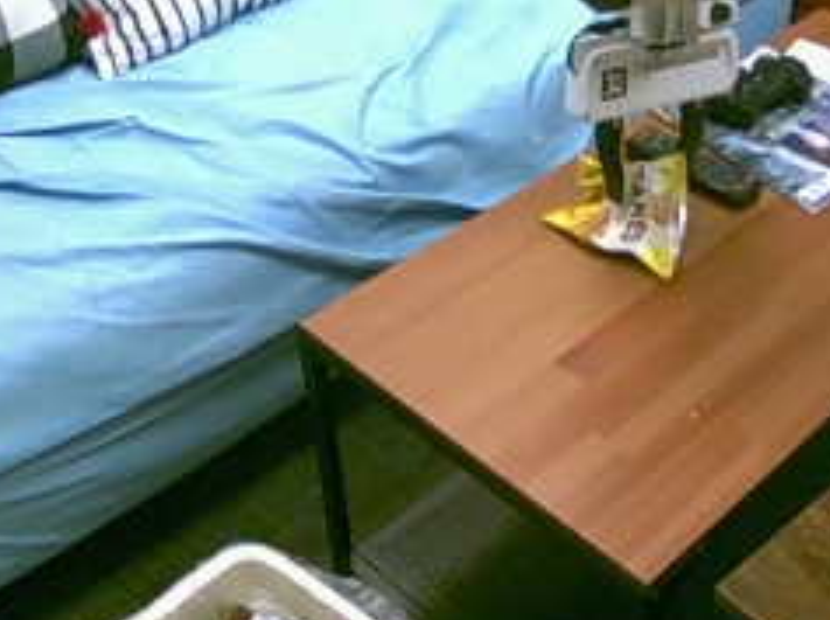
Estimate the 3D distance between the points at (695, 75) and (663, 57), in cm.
4.6
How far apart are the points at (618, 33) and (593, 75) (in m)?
0.054
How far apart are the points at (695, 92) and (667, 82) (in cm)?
4.1
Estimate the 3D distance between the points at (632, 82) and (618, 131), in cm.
5.3
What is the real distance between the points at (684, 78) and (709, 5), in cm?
8.1
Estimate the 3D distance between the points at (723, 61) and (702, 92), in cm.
4.0
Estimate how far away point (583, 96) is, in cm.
134.5
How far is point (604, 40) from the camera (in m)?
1.356
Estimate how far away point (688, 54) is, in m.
1.408
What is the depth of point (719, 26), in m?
1.408
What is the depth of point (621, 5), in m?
1.228
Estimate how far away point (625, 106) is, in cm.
137.7
